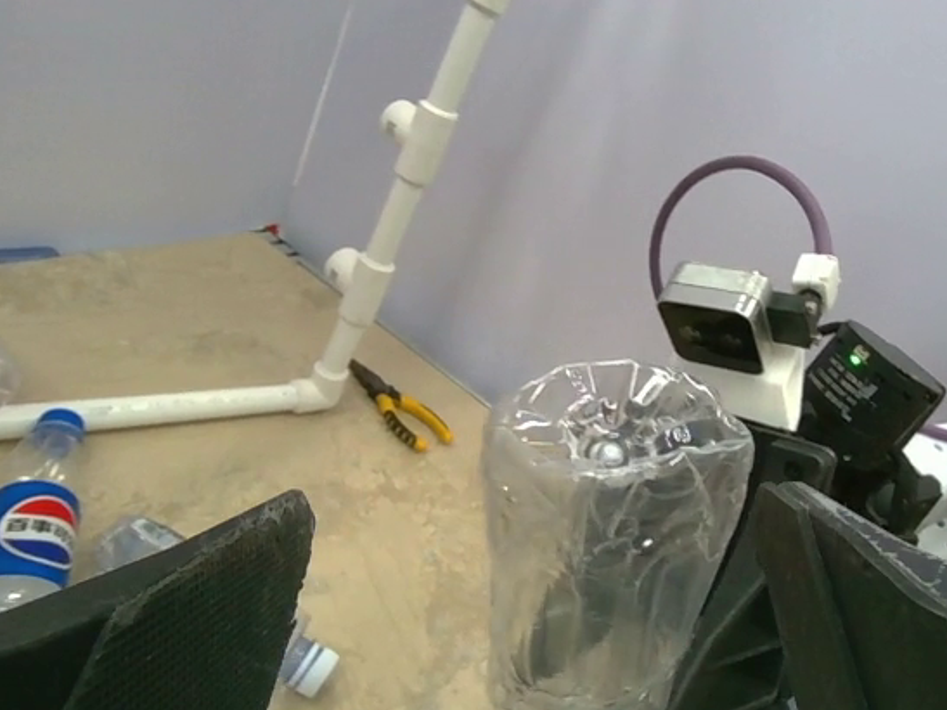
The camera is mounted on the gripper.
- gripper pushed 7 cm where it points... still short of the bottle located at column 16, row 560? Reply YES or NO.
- YES.
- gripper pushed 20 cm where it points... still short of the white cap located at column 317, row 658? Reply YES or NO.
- NO.
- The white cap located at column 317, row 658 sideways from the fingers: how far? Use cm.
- 17.1 cm left.
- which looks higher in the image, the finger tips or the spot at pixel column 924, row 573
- The finger tips.
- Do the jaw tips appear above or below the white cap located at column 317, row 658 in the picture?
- Above.
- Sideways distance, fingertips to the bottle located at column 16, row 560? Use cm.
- 32.2 cm left.
